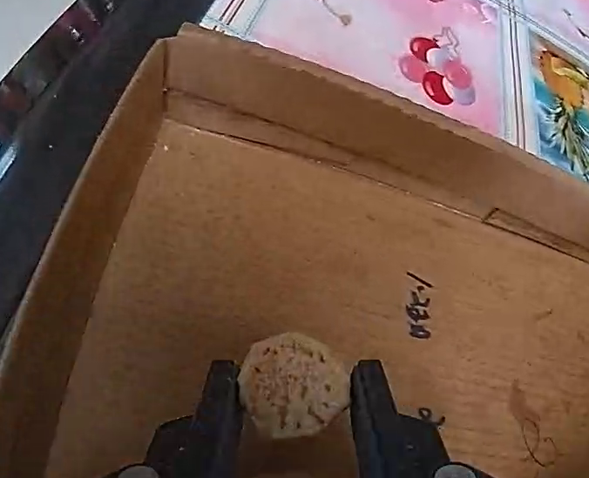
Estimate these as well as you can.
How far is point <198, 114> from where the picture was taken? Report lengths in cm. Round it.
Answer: roughly 17 cm
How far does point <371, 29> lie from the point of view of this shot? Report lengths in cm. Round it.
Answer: roughly 25 cm
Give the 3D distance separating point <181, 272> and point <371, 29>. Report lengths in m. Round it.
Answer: roughly 0.16 m
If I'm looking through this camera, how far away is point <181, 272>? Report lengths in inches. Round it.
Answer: roughly 6 in
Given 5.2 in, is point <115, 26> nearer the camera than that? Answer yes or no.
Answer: no
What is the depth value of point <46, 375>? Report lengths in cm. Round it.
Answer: roughly 12 cm
